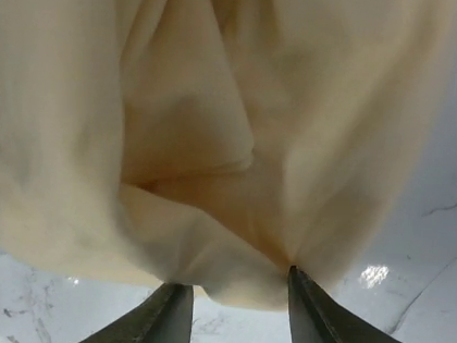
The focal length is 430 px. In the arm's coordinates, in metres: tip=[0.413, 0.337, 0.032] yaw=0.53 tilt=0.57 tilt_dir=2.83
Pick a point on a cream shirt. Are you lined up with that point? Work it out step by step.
Cream shirt: at (225, 121)
Spot straight below the gripper: (239, 279)
Offset right in the picture ~ -0.005 m
Offset up in the picture ~ 0.054 m
Picture right, in the arm's axes = (cos(yaw), sin(yaw)) = (cos(0.53), sin(0.53)) = (0.863, 0.506)
Picture up, in the arm's axes = (-sin(yaw), cos(yaw)) = (-0.506, 0.863)
Move = offset right * picture right + offset up * picture up = -0.005 * (0.863, 0.506) + 0.054 * (-0.506, 0.863) = (-0.032, 0.044) m
Target = tip + move = (0.413, 0.337) + (-0.032, 0.044) = (0.381, 0.381) m
Distance to move = sqrt((-0.032)**2 + 0.044**2) = 0.054 m
Lined up (within 0.02 m)? 0.054 >= 0.02, so no
